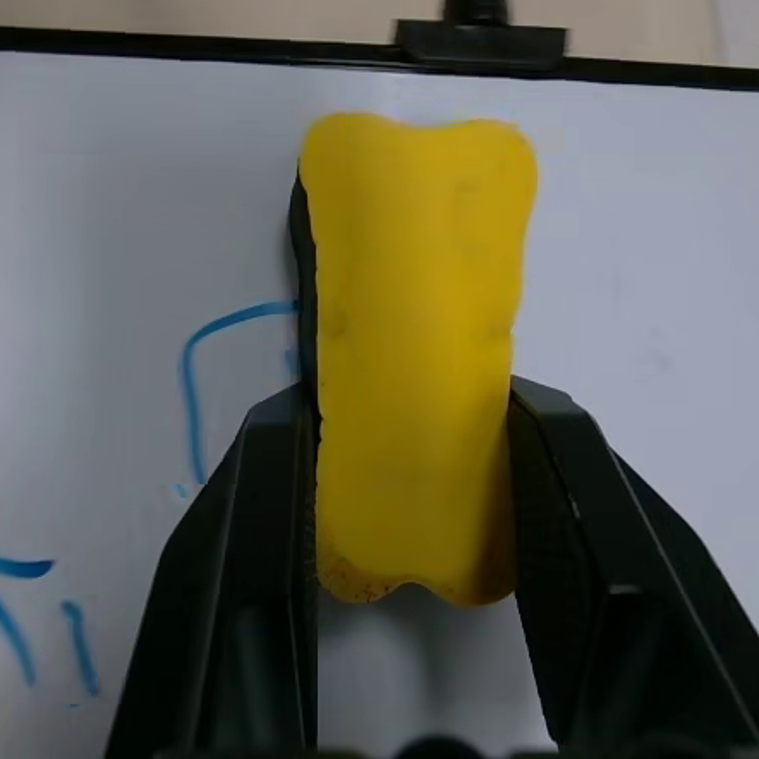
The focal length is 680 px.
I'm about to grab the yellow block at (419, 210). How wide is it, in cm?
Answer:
about 2.6cm
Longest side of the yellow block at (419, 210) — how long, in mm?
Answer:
about 61mm
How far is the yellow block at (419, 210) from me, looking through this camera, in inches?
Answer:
about 3.7in
